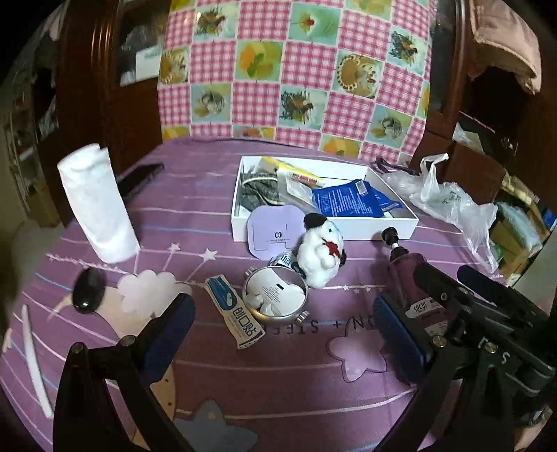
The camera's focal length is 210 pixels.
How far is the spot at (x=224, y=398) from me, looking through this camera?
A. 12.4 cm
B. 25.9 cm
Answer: A
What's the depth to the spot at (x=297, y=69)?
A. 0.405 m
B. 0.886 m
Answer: A
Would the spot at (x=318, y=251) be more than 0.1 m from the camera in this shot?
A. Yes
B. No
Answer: A
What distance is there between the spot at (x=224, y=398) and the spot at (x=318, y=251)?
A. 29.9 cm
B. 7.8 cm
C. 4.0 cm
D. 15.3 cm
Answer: D
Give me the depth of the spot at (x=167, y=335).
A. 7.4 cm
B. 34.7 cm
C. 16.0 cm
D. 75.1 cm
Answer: A
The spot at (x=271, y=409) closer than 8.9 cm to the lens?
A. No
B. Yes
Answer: A
